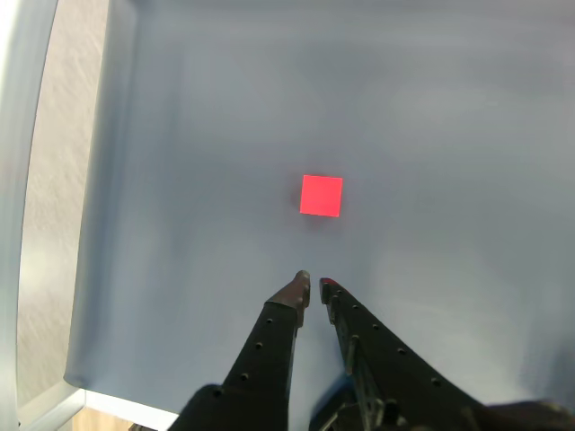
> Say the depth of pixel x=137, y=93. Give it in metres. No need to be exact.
~0.20 m.
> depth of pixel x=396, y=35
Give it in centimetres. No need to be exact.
~18 cm.
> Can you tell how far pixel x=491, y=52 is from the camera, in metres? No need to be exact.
~0.18 m.
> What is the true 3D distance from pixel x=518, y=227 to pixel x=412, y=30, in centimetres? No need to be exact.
~18 cm.
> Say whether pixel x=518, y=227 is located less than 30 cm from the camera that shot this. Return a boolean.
True
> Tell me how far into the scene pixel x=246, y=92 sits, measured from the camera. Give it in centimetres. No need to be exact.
~19 cm.
